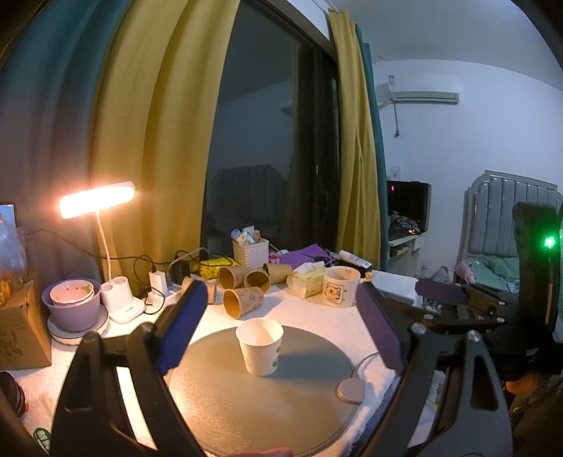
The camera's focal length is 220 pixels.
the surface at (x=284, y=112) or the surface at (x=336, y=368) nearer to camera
The surface at (x=336, y=368)
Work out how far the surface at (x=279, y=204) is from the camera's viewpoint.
1.23 metres
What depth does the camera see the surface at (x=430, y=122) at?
1.71 metres
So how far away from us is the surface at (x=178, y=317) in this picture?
0.08 metres
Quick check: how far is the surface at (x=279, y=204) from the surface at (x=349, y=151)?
0.54 metres
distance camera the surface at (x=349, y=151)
1.21 metres
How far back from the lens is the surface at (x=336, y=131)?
1.31 metres
